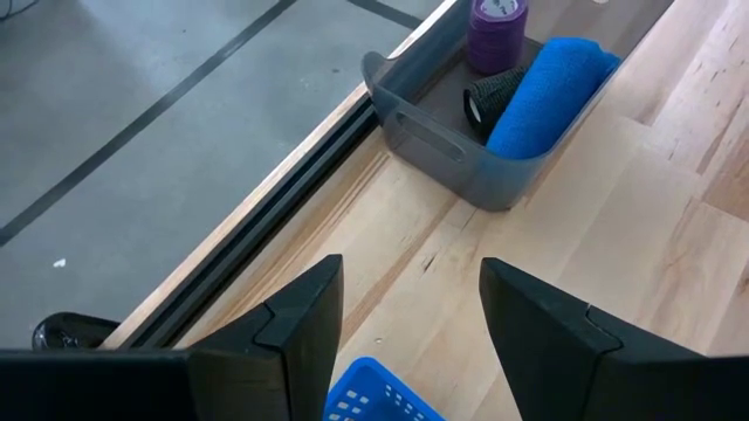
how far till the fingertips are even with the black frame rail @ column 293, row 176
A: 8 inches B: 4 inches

A

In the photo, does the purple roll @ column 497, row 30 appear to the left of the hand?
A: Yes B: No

B

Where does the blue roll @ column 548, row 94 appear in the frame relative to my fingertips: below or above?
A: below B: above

B

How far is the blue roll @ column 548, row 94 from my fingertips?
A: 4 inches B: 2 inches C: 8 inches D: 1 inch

C

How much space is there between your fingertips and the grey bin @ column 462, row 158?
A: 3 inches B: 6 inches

B

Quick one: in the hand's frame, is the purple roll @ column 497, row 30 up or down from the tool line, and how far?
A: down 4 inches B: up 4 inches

B

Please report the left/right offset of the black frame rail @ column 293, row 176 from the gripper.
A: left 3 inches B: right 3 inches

A

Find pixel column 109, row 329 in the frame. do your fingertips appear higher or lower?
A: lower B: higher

B

